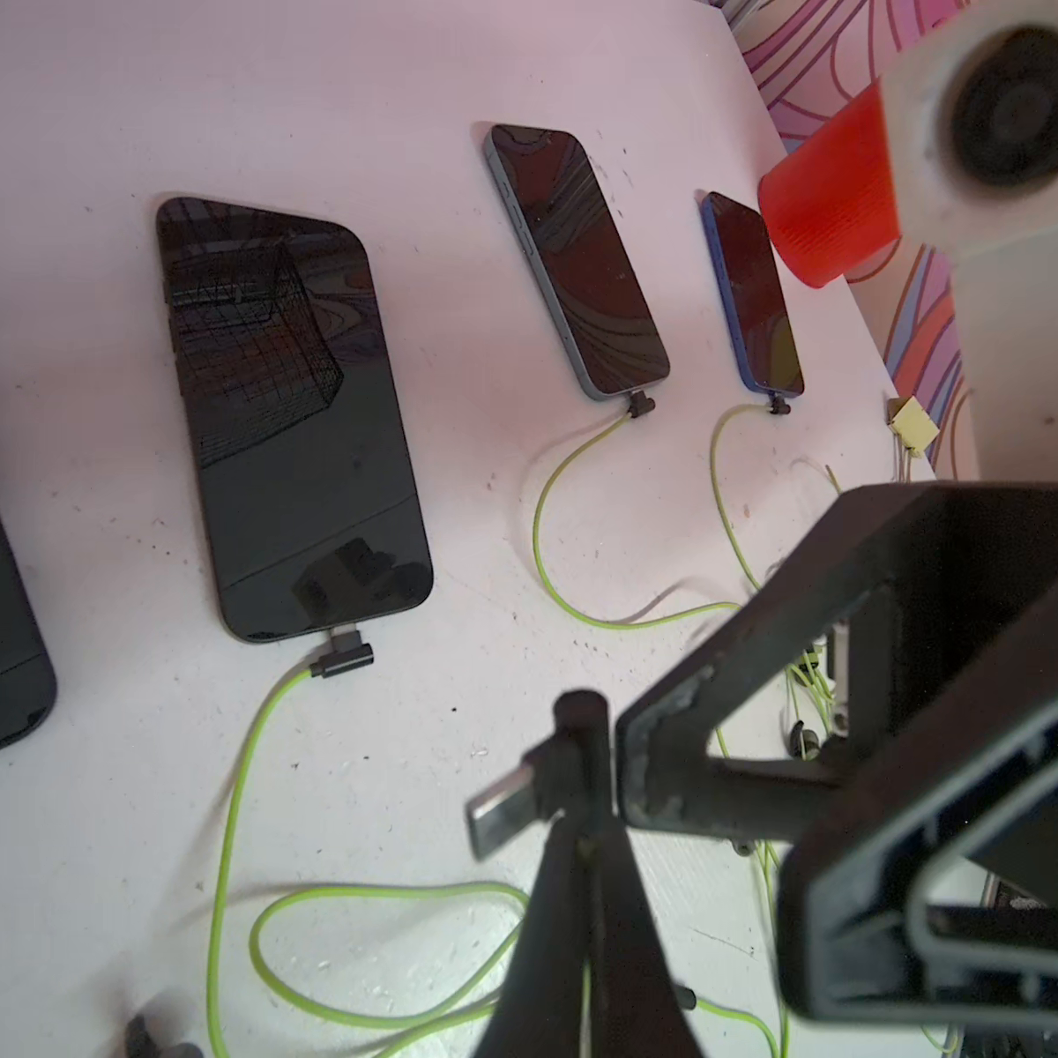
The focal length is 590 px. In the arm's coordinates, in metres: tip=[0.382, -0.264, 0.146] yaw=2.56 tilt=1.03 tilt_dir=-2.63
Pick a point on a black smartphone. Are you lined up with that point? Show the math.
Black smartphone: pixel (301, 453)
Going straight down, the gripper lands at: (331, 821)
Offset right in the image ≈ -0.030 m
Offset up in the image ≈ 0.112 m
Image right, in the arm's axes = (cos(yaw), sin(yaw)) = (cos(2.56), sin(2.56)) = (-0.836, 0.549)
Image up, in the arm's axes = (-sin(yaw), cos(yaw)) = (-0.549, -0.836)
Move = offset right × image right + offset up × image up = -0.030 × (-0.836, 0.549) + 0.112 × (-0.549, -0.836) = (-0.036, -0.110) m
Target = tip + move = (0.382, -0.264) + (-0.036, -0.110) = (0.346, -0.374) m
Length of the move = √((-0.036)² + (-0.110)²) = 0.116 m
Lined up (within 0.02 m)? 0.116 ≥ 0.02, so no
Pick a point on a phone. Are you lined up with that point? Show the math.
Phone: pixel (536, 160)
Going straight down, the gripper lands at: (331, 821)
Offset right in the image ≈ 0.055 m
Offset up in the image ≈ 0.307 m
Image right, in the arm's axes = (cos(yaw), sin(yaw)) = (cos(2.56), sin(2.56)) = (-0.836, 0.549)
Image up, in the arm's axes = (-sin(yaw), cos(yaw)) = (-0.549, -0.836)
Move = offset right × image right + offset up × image up = 0.055 × (-0.836, 0.549) + 0.307 × (-0.549, -0.836) = (-0.215, -0.226) m
Target = tip + move = (0.382, -0.264) + (-0.215, -0.226) = (0.167, -0.490) m
Length of the move = √((-0.215)² + (-0.226)²) = 0.312 m
Lined up (within 0.02 m)? 0.312 ≥ 0.02, so no
